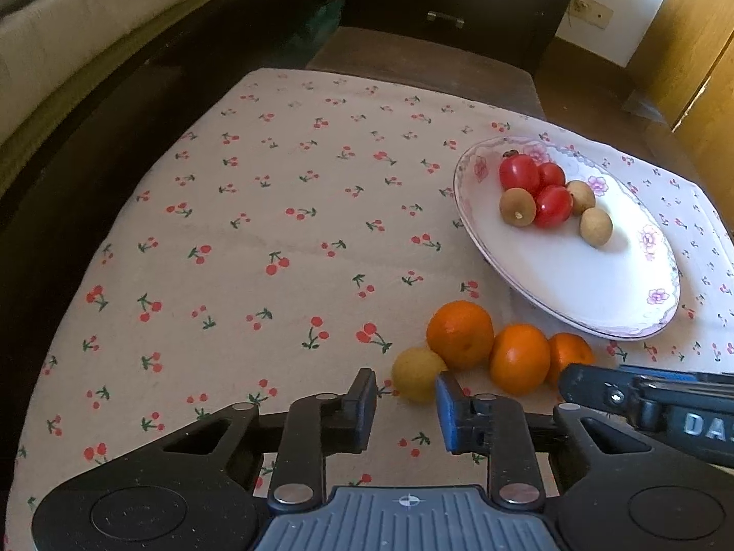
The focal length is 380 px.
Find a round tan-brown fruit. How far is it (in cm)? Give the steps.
Position in the image: (516, 205)
Edge pixels: (517, 188), (517, 226)
Apparent span = 226 - 188 = 38 px
Actual span ≈ 2.6 cm
Depth = focal length * actual span / apparent span = 380 * 2.6 / 38 = 26.0 cm
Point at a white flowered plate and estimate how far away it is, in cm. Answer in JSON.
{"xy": [619, 290], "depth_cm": 24.6}
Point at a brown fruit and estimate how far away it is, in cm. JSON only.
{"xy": [582, 194], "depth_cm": 26.5}
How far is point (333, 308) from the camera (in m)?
0.198
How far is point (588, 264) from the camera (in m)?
0.255
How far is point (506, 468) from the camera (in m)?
0.068
